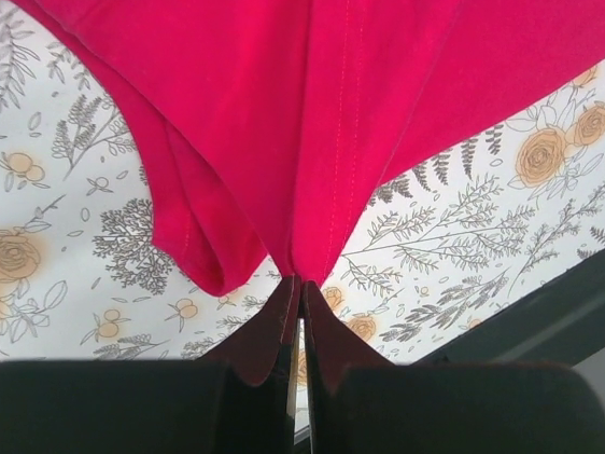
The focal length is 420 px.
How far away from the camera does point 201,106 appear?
208 mm

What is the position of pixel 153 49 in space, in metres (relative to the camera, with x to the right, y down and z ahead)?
(-0.068, -0.081, 0.193)

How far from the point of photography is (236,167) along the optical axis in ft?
0.715

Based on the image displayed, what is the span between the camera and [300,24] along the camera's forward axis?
0.663 feet

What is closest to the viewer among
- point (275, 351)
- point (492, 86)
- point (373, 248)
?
point (275, 351)

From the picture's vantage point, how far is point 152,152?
0.214 m

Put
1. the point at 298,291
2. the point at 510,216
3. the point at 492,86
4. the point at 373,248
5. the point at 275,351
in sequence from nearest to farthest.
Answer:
the point at 275,351, the point at 298,291, the point at 492,86, the point at 373,248, the point at 510,216

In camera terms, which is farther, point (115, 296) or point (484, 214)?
point (484, 214)

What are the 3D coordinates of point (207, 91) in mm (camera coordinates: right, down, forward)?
(-46, -66, 207)

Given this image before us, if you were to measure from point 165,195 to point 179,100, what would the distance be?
49 millimetres

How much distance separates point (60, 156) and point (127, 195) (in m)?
0.036

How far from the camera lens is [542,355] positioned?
38.3 centimetres

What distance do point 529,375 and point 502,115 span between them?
0.251 m

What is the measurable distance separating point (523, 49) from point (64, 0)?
231mm

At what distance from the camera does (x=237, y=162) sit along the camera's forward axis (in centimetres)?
21.7

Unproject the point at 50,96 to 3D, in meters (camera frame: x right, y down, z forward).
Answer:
(-0.116, -0.060, 0.193)

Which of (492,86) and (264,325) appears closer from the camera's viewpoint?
(264,325)

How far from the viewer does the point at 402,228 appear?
10.97 inches

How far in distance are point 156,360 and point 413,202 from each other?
0.255 m

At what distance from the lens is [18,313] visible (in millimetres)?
232

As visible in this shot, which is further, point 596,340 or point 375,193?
point 596,340

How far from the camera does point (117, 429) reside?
30 mm
